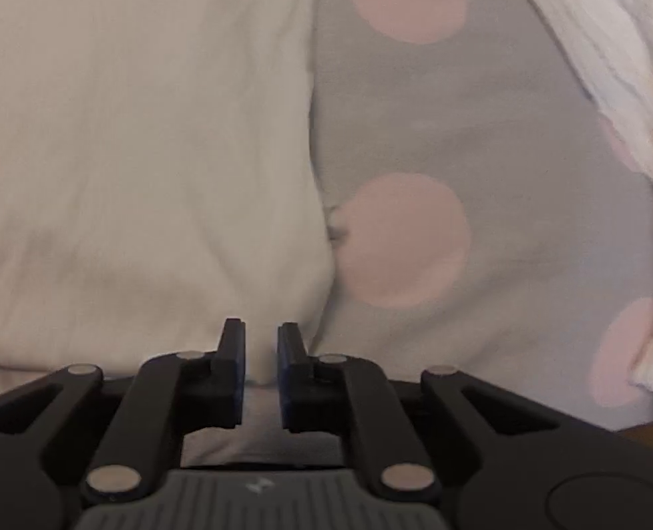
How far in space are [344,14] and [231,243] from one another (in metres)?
0.15

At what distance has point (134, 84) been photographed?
0.831ft

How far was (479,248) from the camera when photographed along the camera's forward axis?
25.3cm

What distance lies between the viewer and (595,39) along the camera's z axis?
25.6 cm

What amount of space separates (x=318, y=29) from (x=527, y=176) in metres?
0.14

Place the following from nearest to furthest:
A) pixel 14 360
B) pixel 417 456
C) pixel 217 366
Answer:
1. pixel 417 456
2. pixel 217 366
3. pixel 14 360

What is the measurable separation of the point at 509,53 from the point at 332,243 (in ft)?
0.52

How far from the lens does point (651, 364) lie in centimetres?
23.5

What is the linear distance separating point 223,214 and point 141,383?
0.17 m

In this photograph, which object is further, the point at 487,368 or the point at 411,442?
the point at 487,368

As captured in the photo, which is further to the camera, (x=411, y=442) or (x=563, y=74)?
(x=563, y=74)

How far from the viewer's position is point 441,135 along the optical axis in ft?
0.85

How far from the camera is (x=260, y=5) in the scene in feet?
0.86

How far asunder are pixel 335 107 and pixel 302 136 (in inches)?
0.97

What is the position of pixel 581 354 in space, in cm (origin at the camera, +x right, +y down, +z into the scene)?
(14.3, 5.2, 24.9)

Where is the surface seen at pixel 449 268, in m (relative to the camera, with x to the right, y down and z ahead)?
(0.063, 0.003, 0.250)

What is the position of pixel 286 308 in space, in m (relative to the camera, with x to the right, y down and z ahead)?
(-0.019, 0.021, 0.242)

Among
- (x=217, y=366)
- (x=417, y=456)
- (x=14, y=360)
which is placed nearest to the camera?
(x=417, y=456)

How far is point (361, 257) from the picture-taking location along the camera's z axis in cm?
25.0

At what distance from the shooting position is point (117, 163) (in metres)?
0.25

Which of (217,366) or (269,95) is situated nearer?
(217,366)

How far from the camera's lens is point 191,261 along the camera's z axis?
0.24 meters
